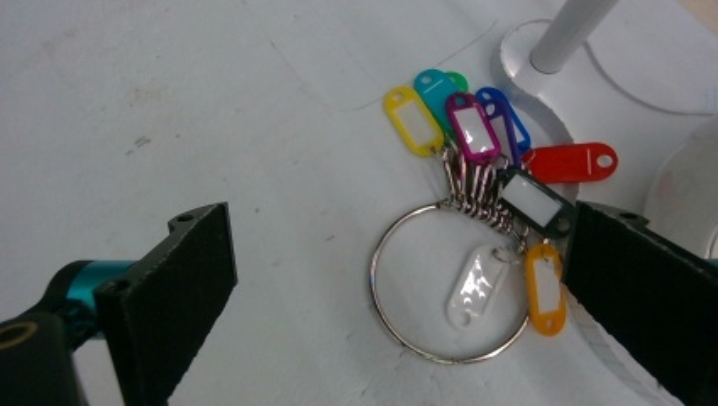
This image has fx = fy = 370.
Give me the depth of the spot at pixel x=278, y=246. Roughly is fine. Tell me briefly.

The estimated depth of the spot at pixel x=278, y=246 from the camera is 20 centimeters.

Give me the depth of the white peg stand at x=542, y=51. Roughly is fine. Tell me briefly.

The estimated depth of the white peg stand at x=542, y=51 from the camera is 21 centimeters.

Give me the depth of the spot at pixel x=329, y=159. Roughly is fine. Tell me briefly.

The estimated depth of the spot at pixel x=329, y=159 from the camera is 21 centimeters.

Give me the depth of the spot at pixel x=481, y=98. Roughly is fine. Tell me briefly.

The estimated depth of the spot at pixel x=481, y=98 from the camera is 21 centimeters.

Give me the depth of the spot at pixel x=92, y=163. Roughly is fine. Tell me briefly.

The estimated depth of the spot at pixel x=92, y=163 from the camera is 21 centimeters.

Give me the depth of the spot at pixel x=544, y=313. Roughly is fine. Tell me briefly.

The estimated depth of the spot at pixel x=544, y=313 from the camera is 19 centimeters.

